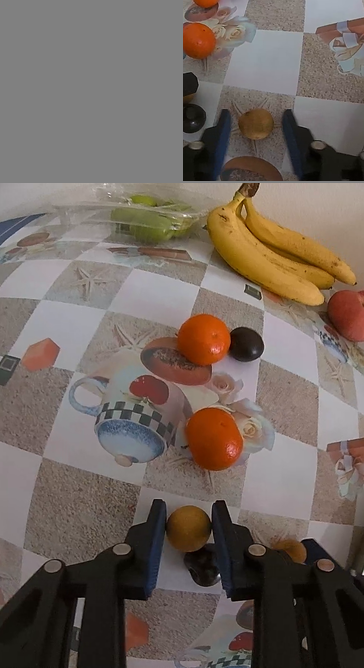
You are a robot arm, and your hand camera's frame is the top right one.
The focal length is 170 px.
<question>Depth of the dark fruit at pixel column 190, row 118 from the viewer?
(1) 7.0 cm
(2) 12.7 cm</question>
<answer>(2) 12.7 cm</answer>
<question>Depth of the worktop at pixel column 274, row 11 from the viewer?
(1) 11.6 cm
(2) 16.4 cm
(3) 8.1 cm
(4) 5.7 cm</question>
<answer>(2) 16.4 cm</answer>
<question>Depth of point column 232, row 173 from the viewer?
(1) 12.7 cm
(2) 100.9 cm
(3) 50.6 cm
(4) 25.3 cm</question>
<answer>(1) 12.7 cm</answer>
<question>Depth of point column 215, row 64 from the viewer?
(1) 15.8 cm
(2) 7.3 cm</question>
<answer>(1) 15.8 cm</answer>
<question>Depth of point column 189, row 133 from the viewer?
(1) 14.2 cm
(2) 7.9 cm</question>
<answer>(1) 14.2 cm</answer>
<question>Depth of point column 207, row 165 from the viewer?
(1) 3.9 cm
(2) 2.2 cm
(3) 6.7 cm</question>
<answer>(3) 6.7 cm</answer>
